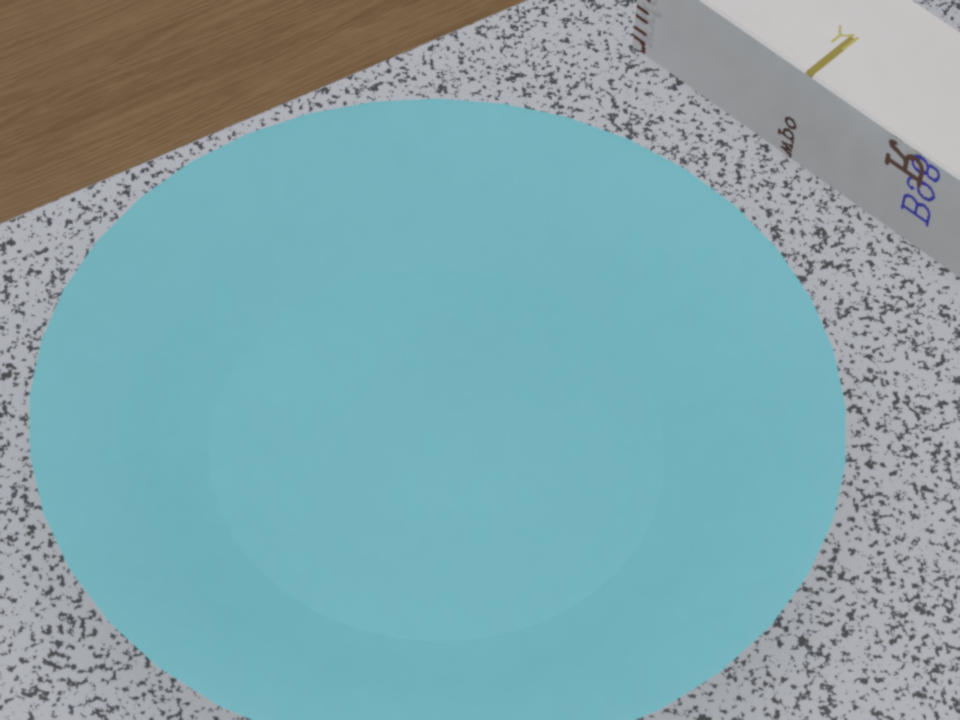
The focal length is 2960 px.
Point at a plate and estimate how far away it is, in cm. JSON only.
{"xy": [437, 421], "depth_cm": 75.4}
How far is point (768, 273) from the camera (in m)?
0.76
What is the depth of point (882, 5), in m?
0.81
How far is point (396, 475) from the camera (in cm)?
74.4
